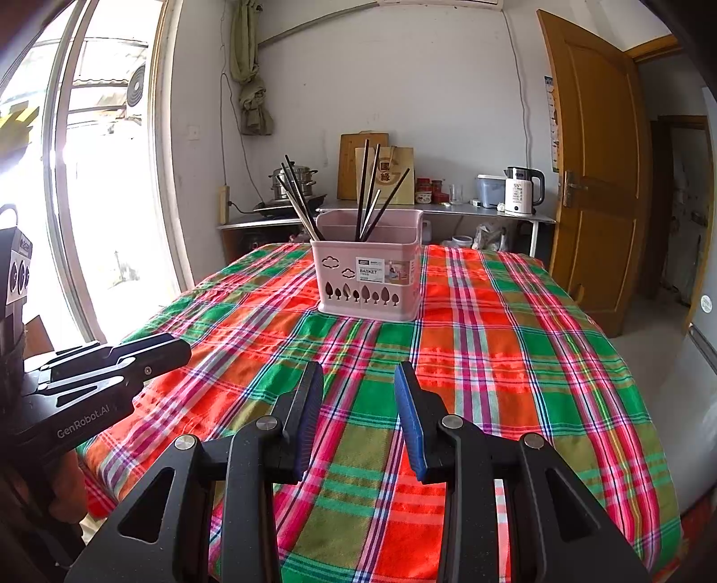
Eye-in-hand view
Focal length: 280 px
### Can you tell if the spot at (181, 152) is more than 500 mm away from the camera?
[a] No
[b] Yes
b

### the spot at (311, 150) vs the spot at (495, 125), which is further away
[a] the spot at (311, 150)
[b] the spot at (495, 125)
a

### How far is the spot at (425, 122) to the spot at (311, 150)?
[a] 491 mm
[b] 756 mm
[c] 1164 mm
b

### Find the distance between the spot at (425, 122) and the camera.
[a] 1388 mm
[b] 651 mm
a

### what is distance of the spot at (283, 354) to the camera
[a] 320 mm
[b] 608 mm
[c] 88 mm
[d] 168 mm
a

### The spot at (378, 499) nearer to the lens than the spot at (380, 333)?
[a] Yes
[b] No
a

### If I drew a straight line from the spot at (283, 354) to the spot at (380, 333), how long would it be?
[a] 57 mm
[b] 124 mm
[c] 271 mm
b

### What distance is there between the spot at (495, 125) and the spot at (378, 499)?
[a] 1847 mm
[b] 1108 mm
a

